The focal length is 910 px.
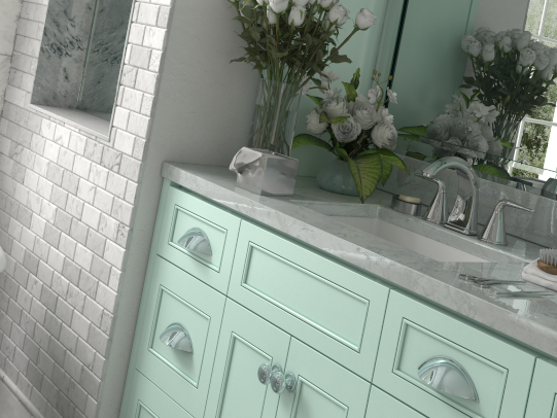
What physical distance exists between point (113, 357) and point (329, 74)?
108cm

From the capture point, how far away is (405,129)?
3.00 metres

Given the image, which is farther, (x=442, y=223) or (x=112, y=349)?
(x=112, y=349)

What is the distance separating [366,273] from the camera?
6.92 feet

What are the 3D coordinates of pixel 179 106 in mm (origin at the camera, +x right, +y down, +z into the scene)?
(-299, -311, 2789)

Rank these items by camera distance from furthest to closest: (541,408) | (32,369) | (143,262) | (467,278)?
1. (32,369)
2. (143,262)
3. (467,278)
4. (541,408)

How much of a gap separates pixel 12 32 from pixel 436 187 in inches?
73.1

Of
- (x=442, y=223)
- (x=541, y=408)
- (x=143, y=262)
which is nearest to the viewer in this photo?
(x=541, y=408)

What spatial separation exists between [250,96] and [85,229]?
68cm

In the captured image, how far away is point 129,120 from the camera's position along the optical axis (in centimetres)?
285

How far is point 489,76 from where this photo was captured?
271cm

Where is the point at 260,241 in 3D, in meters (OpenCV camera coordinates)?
(-0.04, 0.08, 2.38)

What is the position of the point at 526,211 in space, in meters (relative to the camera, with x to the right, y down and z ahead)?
(0.70, 0.01, 2.56)

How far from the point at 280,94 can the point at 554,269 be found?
1005mm

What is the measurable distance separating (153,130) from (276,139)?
38 centimetres

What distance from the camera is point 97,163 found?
3007 mm

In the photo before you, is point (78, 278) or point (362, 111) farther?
point (78, 278)

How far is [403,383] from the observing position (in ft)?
6.37

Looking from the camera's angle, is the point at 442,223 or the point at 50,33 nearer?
the point at 442,223

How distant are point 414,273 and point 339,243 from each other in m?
0.25

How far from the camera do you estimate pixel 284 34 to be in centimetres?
257

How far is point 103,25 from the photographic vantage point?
3.47 metres

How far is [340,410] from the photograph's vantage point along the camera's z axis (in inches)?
83.0
